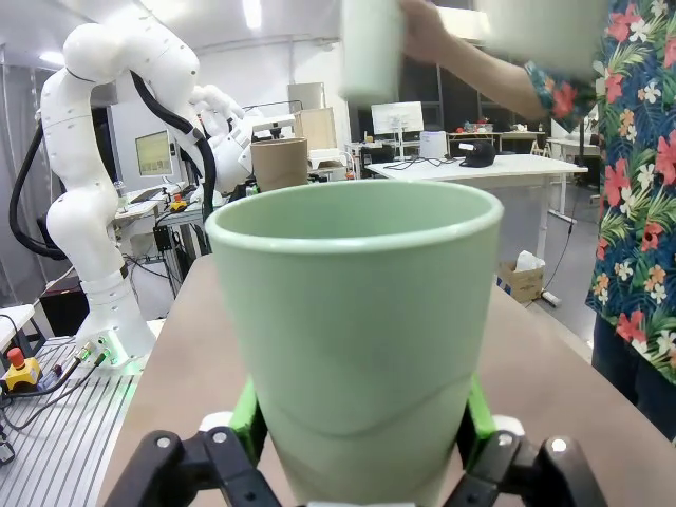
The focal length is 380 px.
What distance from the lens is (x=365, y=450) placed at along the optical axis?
0.090 metres

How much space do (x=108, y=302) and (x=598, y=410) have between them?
0.886m

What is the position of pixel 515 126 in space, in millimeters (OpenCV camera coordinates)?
(3588, -2841, 6660)

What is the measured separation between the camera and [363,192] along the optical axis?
0.127 metres

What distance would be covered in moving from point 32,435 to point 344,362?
2.715 feet

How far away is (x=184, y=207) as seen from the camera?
7.476 ft

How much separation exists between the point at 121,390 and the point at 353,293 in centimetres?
80.7

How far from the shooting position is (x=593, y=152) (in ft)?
11.354

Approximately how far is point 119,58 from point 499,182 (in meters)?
1.705

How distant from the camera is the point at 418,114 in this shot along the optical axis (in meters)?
5.303

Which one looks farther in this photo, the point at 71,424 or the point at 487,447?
the point at 71,424

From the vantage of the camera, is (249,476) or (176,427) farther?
(176,427)

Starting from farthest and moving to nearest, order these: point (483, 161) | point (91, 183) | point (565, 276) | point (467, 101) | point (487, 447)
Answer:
1. point (467, 101)
2. point (565, 276)
3. point (483, 161)
4. point (91, 183)
5. point (487, 447)

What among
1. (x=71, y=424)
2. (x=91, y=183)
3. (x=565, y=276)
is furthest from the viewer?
(x=565, y=276)

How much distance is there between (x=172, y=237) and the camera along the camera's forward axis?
235.3 centimetres

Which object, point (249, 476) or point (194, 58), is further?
point (194, 58)

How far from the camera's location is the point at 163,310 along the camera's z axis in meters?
2.428

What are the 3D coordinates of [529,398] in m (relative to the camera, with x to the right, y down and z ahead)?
(0.222, 0.152, 0.381)

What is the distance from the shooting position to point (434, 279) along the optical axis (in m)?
0.071

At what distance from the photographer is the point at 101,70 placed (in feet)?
1.809

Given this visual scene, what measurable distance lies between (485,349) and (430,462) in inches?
16.71

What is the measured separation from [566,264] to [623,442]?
2.870 meters

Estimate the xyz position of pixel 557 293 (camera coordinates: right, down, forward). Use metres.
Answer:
(1.510, 0.176, 2.297)
